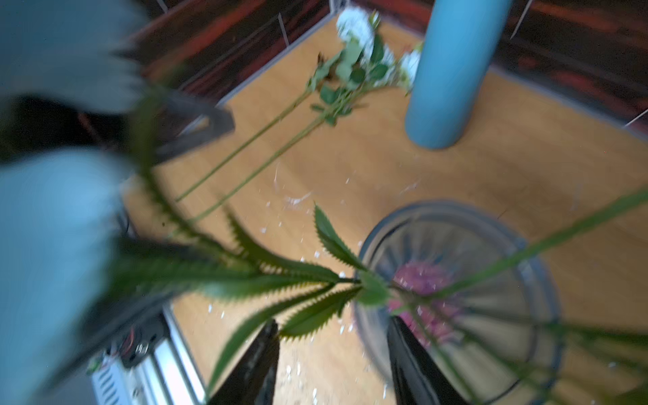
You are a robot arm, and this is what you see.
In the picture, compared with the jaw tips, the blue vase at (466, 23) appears higher.
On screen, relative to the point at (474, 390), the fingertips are higher.
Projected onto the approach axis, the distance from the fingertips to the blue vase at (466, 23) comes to 23.5 cm.
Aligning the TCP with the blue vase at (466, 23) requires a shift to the right.
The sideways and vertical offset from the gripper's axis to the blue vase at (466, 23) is 14.7 cm right and 13.8 cm up.
